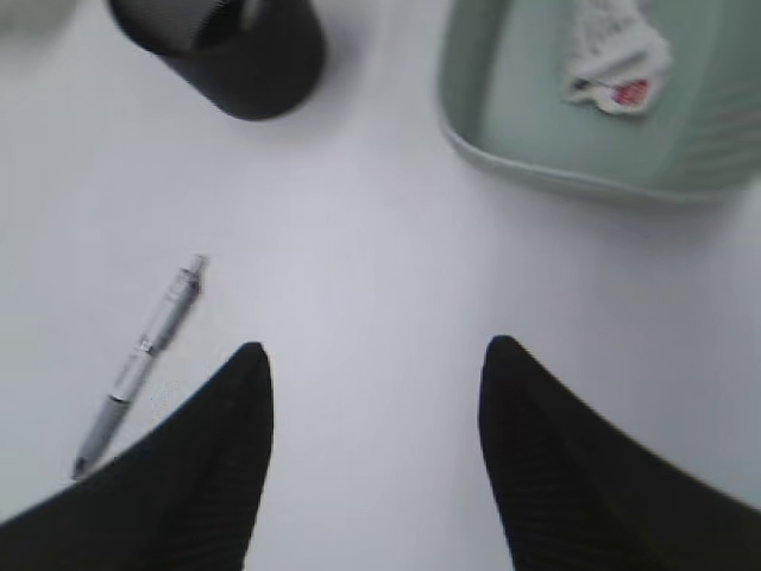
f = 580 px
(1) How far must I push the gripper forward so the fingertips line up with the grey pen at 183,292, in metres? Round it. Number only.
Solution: 0.20
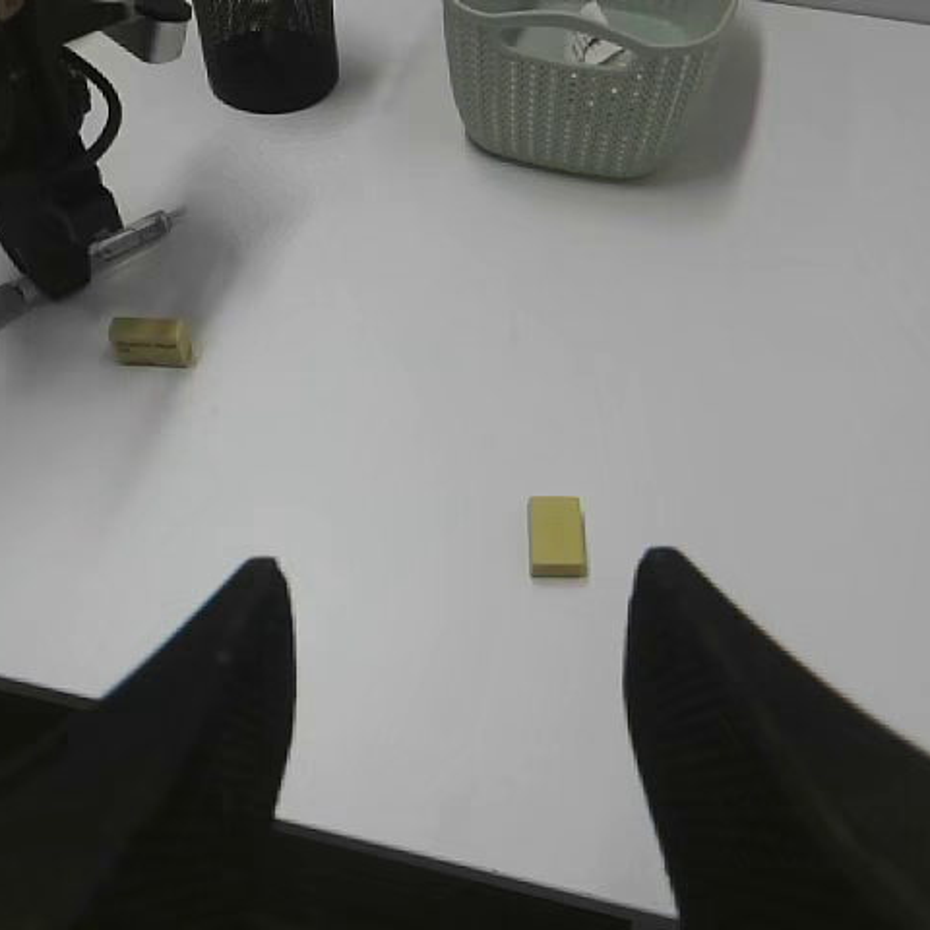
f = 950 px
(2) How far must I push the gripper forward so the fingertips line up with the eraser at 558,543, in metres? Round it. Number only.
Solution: 0.22
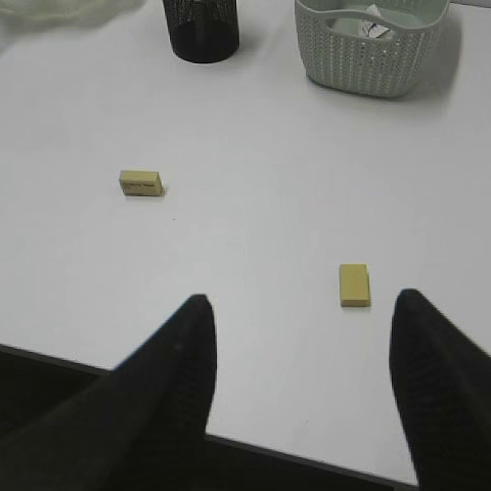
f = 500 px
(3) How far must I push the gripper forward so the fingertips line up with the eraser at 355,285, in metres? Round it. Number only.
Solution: 0.22
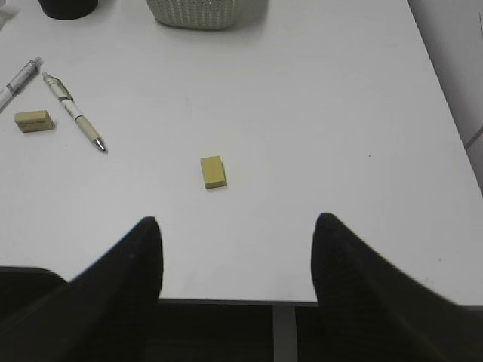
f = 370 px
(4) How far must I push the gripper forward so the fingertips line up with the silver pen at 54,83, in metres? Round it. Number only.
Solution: 0.35
